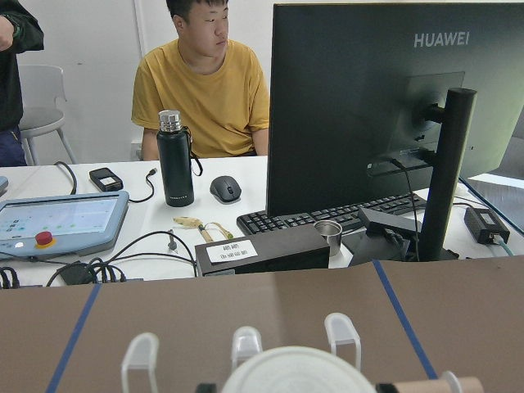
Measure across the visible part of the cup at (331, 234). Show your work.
Physical size ~ 6.4 cm
Edges: (324, 220), (339, 248)
Apparent size = sqrt((339 - 324)**2 + (248 - 220)**2) = 32 px
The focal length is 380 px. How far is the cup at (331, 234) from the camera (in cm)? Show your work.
Distance from the camera = focal length * physical size / apparent size = 380 * 6.4 / 32 = 76.0 cm
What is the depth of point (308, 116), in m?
0.55
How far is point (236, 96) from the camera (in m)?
1.45
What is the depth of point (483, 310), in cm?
47.8
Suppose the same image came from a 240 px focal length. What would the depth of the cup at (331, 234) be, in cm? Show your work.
Distance from the camera = focal length * physical size / apparent size = 240 * 6.4 / 32 = 48.0 cm
